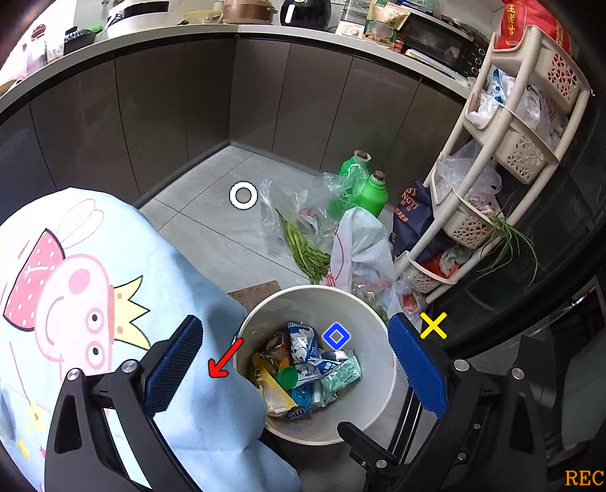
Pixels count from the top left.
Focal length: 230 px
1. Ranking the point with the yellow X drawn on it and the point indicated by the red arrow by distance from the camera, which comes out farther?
The point with the yellow X drawn on it
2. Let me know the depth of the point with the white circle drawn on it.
1.070 m
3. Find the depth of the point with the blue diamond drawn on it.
0.369 m
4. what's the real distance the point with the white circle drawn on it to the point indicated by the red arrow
1.026 m
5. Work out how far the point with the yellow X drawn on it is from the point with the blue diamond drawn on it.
0.633 m
